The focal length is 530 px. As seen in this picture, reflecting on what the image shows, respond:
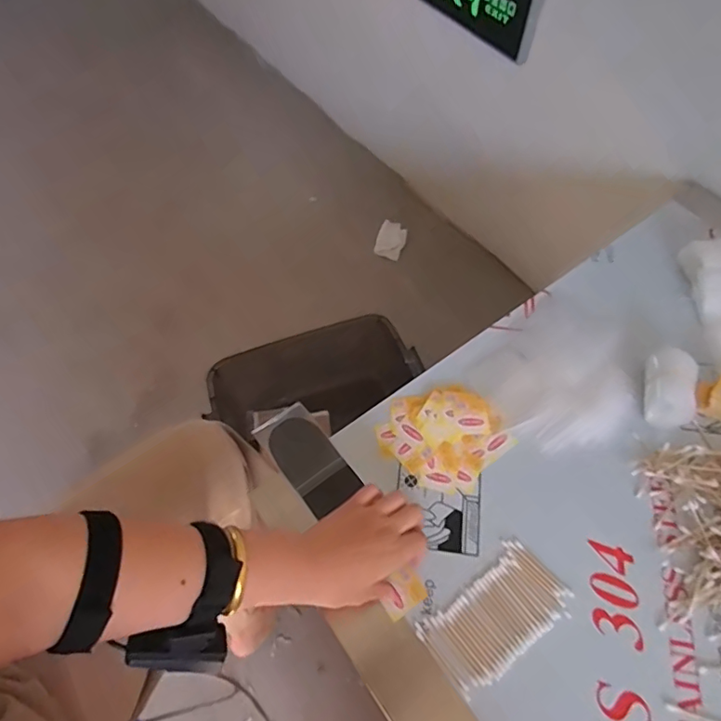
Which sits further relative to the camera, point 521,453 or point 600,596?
point 521,453

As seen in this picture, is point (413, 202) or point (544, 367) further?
point (413, 202)

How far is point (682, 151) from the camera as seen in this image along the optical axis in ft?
3.683

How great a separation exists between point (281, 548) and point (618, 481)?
373 millimetres

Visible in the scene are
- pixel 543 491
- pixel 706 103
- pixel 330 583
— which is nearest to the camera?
pixel 330 583

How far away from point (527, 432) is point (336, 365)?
22.04 inches

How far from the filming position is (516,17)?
0.915 m

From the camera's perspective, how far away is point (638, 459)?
0.582m

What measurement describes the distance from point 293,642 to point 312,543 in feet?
1.858

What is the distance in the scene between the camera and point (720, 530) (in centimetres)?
53.3

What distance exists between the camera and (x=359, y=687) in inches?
35.22

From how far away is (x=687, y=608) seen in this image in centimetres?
50.7

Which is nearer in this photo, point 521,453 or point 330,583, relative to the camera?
point 330,583

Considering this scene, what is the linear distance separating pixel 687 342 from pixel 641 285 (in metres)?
0.099

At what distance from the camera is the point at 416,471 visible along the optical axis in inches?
23.09

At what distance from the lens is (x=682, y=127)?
1101mm

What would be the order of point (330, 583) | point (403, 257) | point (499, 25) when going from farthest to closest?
point (403, 257) > point (499, 25) > point (330, 583)

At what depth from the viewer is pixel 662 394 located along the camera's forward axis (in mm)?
603

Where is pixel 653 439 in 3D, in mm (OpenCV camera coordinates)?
(327, 89, 589)

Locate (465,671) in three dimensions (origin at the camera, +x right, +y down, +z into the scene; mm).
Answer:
(97, 289, 491)

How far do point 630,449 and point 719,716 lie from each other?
0.814 ft

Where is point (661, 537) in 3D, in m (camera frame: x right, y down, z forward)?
(0.310, 0.182, 0.544)

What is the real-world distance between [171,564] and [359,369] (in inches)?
30.08
